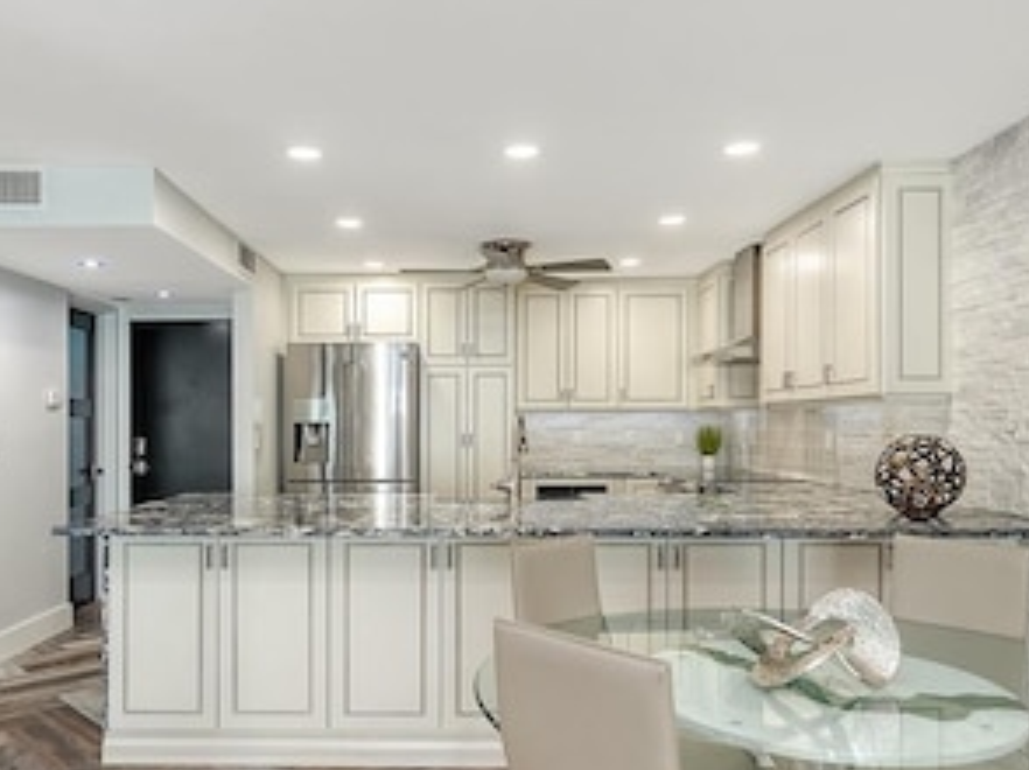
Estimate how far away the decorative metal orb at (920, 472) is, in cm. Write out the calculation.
Endpoints: (874, 477), (967, 477)
Actual span ≈ 32.9 cm
Span in pixels = 967 - 874 = 93 px
Focal length ≈ 830 px
Distance = focal length × actual span / span in pixels = 830 × 32.9 / 93 = 293.6 cm
